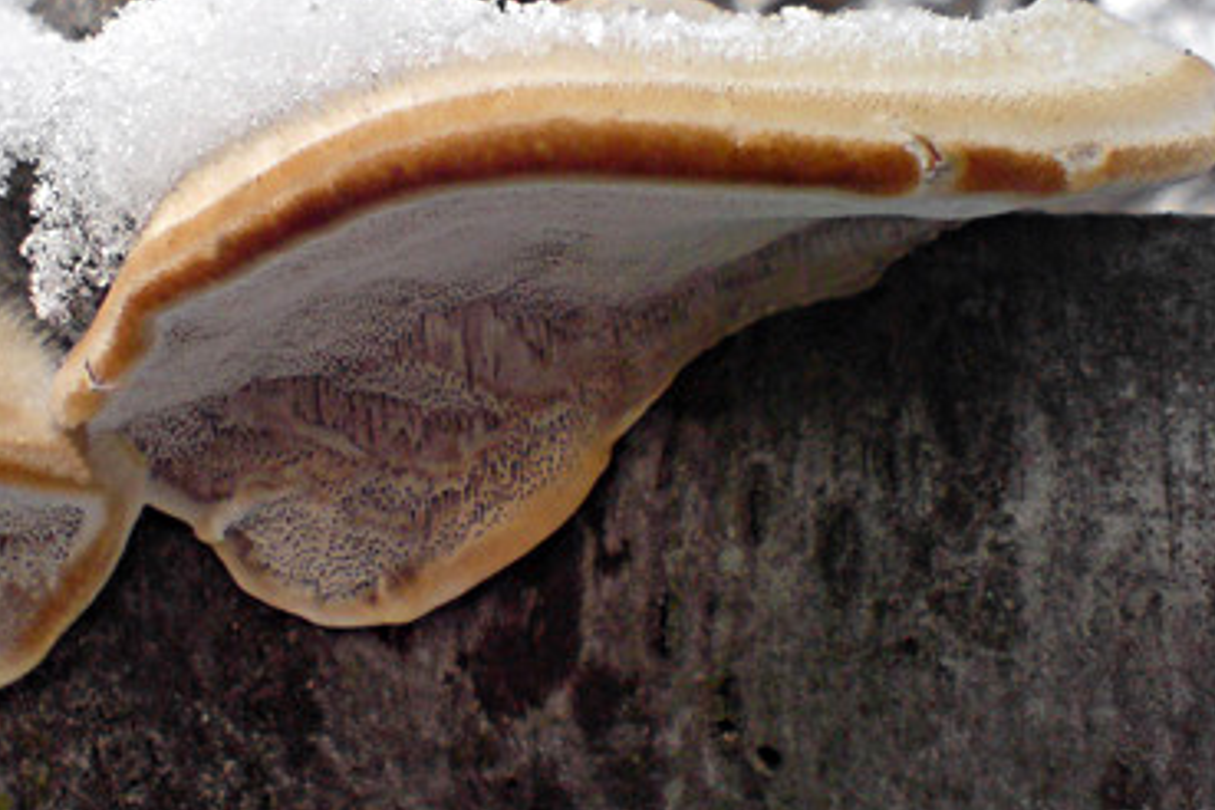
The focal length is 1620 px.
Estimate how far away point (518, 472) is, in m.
0.143
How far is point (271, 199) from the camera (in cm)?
10.9
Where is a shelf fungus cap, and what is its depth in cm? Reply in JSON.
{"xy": [567, 258], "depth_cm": 13.0}
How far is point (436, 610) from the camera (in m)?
0.146
